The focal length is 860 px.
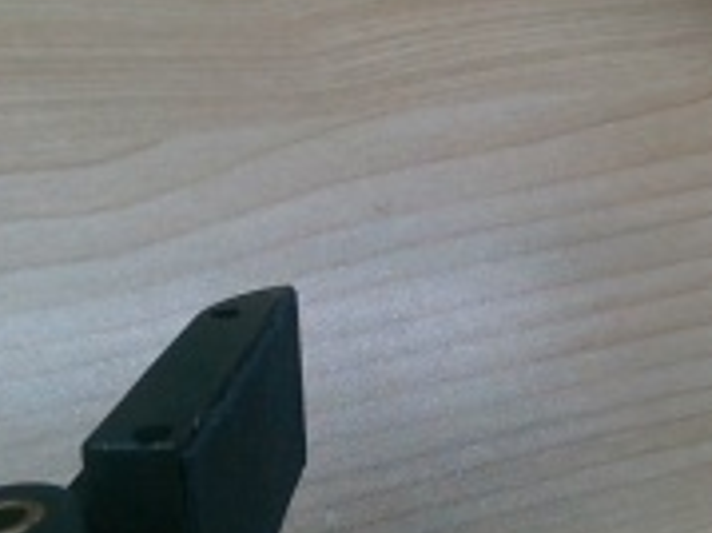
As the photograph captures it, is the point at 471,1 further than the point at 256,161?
Yes

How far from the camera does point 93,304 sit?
0.145 metres

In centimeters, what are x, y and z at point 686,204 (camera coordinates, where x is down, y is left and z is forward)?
(-1.2, -6.4, 16.2)

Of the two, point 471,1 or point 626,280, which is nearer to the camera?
point 626,280

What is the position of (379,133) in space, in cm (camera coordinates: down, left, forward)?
(-2.5, -0.5, 16.5)

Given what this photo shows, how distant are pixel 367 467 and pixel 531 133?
0.073 metres

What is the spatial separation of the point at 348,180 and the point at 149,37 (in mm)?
48

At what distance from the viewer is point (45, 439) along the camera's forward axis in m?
0.135

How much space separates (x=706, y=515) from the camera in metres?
0.134

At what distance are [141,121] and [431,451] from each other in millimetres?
79

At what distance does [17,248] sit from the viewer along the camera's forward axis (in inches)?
5.87

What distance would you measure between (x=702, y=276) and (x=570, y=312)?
0.091 ft

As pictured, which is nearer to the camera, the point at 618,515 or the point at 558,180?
the point at 618,515

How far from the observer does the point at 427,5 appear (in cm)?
18.0

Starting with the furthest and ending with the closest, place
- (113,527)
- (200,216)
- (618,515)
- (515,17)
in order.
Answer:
1. (515,17)
2. (200,216)
3. (618,515)
4. (113,527)

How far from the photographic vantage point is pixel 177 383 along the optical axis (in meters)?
0.081

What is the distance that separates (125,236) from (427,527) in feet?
0.229

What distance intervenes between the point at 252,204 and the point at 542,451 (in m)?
0.066

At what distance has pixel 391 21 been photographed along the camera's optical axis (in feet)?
0.581

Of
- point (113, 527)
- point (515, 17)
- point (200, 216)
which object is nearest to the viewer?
point (113, 527)

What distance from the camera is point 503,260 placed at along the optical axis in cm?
15.4

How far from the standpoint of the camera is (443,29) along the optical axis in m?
0.177

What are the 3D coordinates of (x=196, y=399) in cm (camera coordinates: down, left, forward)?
(1.2, 1.4, 7.8)
